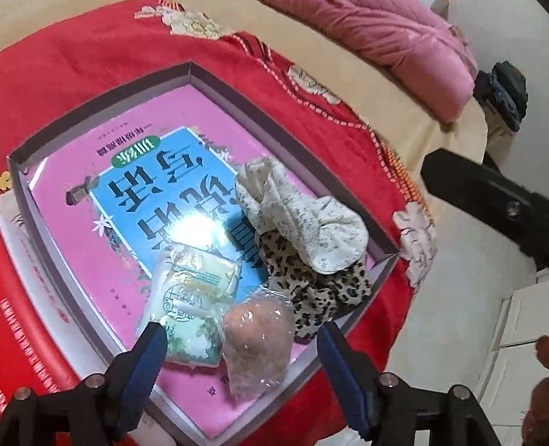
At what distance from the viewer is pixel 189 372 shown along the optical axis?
6.18 inches

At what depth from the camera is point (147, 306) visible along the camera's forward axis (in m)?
0.148

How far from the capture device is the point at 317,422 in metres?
0.172

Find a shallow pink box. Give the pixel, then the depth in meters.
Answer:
(72, 195), 0.182 meters

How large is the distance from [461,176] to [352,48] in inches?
21.74

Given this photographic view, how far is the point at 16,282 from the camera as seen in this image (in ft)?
0.275

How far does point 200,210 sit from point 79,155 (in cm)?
13.3

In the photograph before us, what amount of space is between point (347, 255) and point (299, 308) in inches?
2.06

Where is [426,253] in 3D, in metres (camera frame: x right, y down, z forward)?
(0.186, 0.031, 0.289)

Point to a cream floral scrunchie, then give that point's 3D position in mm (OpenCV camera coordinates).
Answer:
(304, 217), at (18, -3, 160)

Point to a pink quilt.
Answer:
(356, 7)

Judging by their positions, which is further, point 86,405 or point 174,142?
point 174,142

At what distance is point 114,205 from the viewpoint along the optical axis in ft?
0.630

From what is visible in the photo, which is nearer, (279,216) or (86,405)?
(86,405)

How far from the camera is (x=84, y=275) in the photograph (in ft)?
0.528

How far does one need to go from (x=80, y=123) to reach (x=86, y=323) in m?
0.193

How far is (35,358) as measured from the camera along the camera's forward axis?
71 millimetres

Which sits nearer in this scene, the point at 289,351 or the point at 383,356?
the point at 289,351

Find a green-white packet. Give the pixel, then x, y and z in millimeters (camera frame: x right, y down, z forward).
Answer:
(194,300), at (-50, 49, 159)

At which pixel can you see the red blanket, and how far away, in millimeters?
[50, 72], 235 millimeters

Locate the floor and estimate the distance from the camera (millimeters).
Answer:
(457, 300), 939 millimeters

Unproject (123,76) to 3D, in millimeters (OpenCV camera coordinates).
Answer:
(-178, -189, 260)

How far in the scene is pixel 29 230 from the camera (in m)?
0.137
